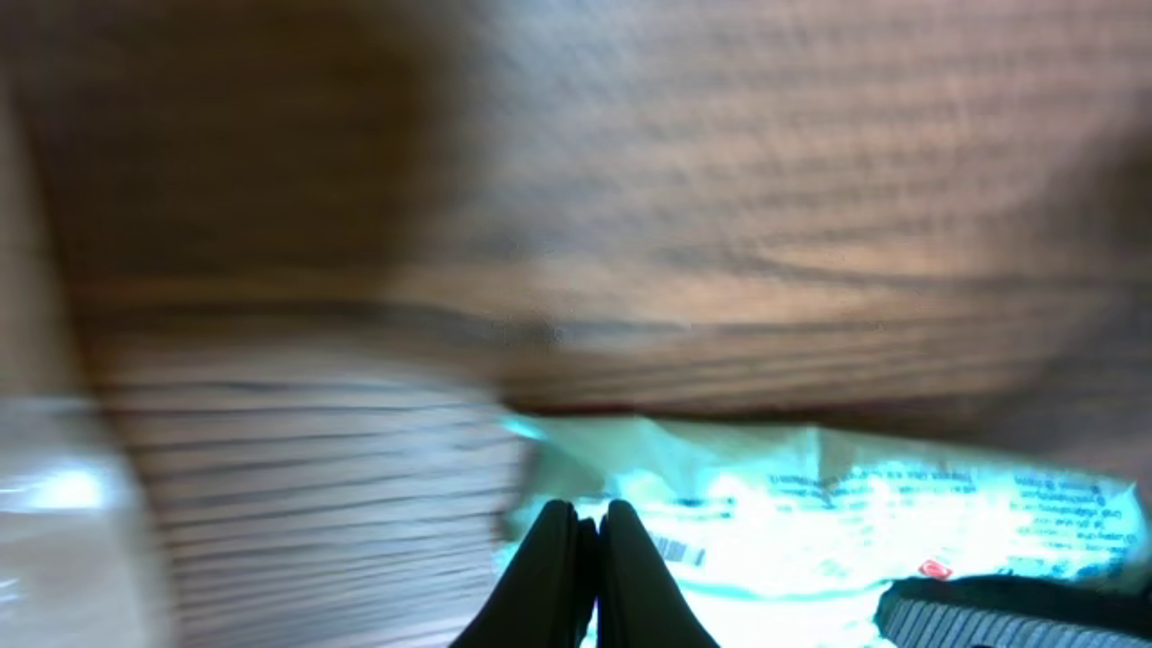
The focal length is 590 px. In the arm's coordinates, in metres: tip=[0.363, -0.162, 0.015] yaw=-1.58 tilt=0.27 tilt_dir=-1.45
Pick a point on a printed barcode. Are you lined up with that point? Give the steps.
Printed barcode: pixel (686, 555)
Spot straight below the gripper: (546, 462)
Gap right in the image ~ 0.023 m
Gap up in the image ~ -0.014 m
Image right, in the arm's axes = (cos(yaw), sin(yaw)) = (cos(-1.58), sin(-1.58)) = (-0.009, -1.000)
Image up, in the arm's axes = (-sin(yaw), cos(yaw)) = (1.000, -0.009)
Move = gap right * image right + gap up * image up = 0.023 * (-0.009, -1.000) + (-0.014) * (1.000, -0.009) = (-0.014, -0.023) m
Target = tip + move = (0.363, -0.162) + (-0.014, -0.023) = (0.349, -0.185) m
Length of the move = sqrt((-0.014)**2 + (-0.023)**2) = 0.027 m
Lined up (within 0.02 m)? 0.027 >= 0.02, so no
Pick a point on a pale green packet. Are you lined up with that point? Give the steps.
Pale green packet: pixel (798, 513)
Spot straight below the gripper: (546, 462)
Gap right in the image ~ 0.042 m
Gap up in the image ~ -0.005 m
Image right, in the arm's axes = (cos(yaw), sin(yaw)) = (cos(-1.58), sin(-1.58)) = (-0.009, -1.000)
Image up, in the arm's axes = (-sin(yaw), cos(yaw)) = (1.000, -0.009)
Move = gap right * image right + gap up * image up = 0.042 * (-0.009, -1.000) + (-0.005) * (1.000, -0.009) = (-0.005, -0.042) m
Target = tip + move = (0.363, -0.162) + (-0.005, -0.042) = (0.358, -0.204) m
Length of the move = sqrt((-0.005)**2 + (-0.042)**2) = 0.042 m
Lined up (within 0.02 m)? 0.042 >= 0.02, so no
